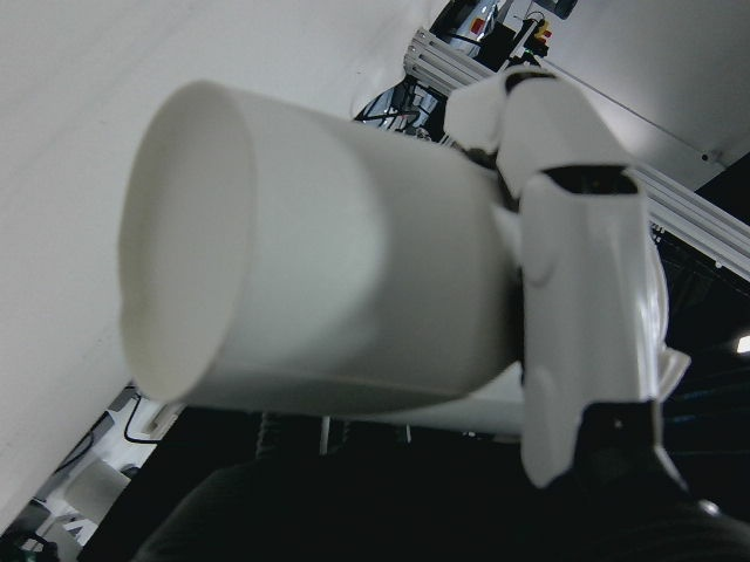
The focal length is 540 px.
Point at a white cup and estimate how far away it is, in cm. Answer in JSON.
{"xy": [319, 266], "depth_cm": 10.0}
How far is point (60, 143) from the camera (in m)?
0.319
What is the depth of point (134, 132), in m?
0.373
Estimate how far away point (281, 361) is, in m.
0.105
